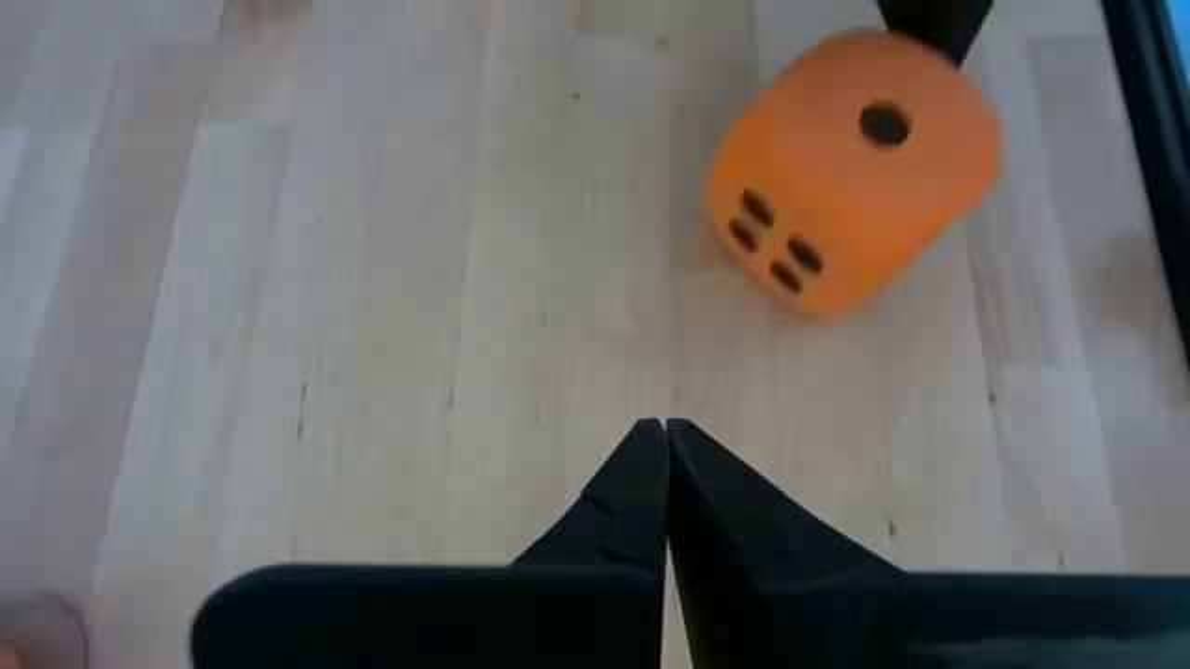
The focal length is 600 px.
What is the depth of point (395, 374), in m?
0.283
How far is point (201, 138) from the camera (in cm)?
30.7
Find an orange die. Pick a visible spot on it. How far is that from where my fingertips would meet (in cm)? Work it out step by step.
Where the fingertips would meet: at (655, 446), depth ≈ 11.0 cm
Orange die: at (858, 158), depth ≈ 22.5 cm
Forward = object depth - fingertip depth = 22.5 - 11.0 = 11.5 cm
Right of the fingertips ≈ 8.7 cm
Down from the fingertips ≈ -8.8 cm
Straight-line distance = √(forward² + right² + down²) = √(11.5² + 8.7² + (-8.8)²) = 16.9 cm
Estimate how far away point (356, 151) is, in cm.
31.0
